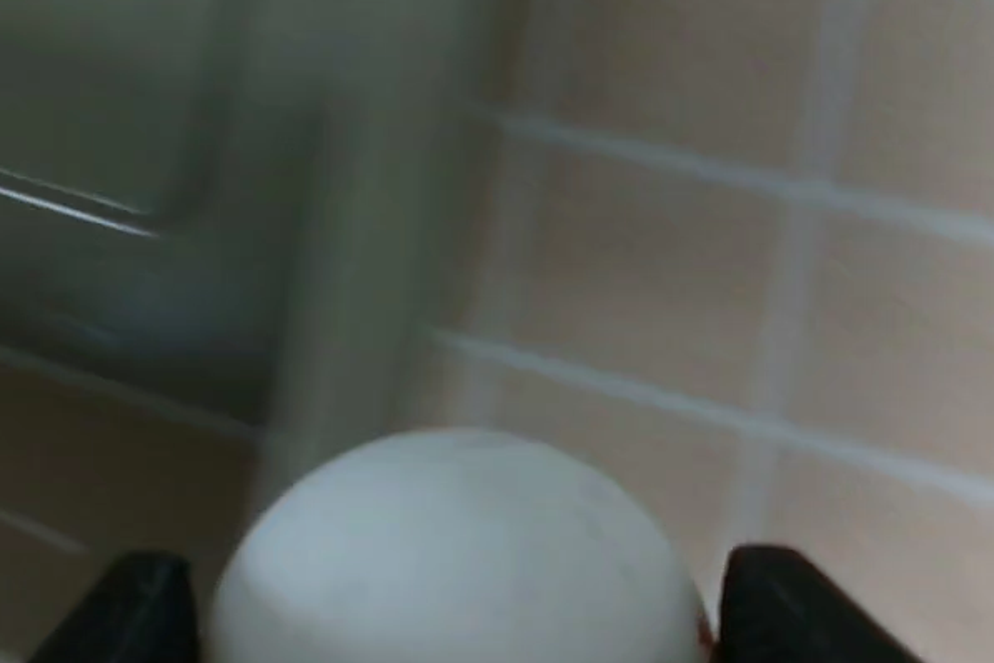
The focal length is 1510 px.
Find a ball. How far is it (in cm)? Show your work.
Location: (458, 645)
Endpoints: (207, 636), (711, 636)
Size in pixels = 711 - 207 = 504 px
Real size ≈ 3.6 cm
Depth = focal length × real size / size in pixels = 1510 × 3.6 / 504 = 10.8 cm
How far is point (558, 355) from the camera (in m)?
0.257
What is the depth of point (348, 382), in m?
0.264
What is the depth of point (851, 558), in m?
0.245
